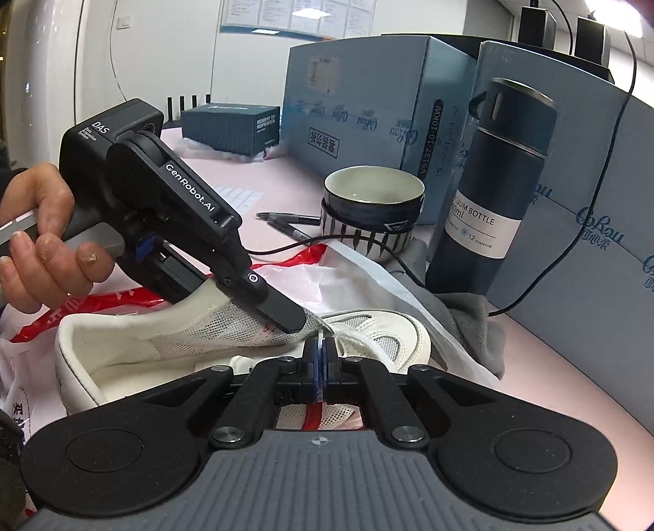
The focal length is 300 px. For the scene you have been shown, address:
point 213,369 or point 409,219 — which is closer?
point 213,369

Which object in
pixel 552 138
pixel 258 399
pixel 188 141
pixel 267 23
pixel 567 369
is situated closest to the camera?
pixel 258 399

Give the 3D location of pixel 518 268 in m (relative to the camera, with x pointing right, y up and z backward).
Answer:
(0.214, 0.005, -0.274)

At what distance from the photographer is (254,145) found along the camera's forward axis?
23.54 inches

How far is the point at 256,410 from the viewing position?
67mm

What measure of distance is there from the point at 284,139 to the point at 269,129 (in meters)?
0.094

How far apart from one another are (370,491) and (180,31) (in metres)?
2.141

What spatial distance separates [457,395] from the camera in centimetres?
7.5

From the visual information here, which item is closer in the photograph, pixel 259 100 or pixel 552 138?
pixel 552 138

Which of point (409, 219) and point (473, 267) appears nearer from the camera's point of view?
point (473, 267)

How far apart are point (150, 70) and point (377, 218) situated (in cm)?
191.4

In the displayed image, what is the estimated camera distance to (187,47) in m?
1.382

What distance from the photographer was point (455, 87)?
32.8cm

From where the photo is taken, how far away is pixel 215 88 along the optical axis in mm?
1667

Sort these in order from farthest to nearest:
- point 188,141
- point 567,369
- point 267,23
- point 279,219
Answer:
point 267,23 > point 188,141 > point 279,219 > point 567,369

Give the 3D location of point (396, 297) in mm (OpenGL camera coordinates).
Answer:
(64, -20, -241)

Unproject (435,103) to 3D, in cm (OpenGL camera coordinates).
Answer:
(15.5, 22.2, -33.4)

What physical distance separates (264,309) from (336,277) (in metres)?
0.134

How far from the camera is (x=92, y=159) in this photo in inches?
5.19

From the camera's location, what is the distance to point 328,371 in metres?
0.105

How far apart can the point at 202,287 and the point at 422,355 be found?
12.8cm

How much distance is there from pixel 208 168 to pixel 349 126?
0.292 metres

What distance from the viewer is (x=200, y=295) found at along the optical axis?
0.154m
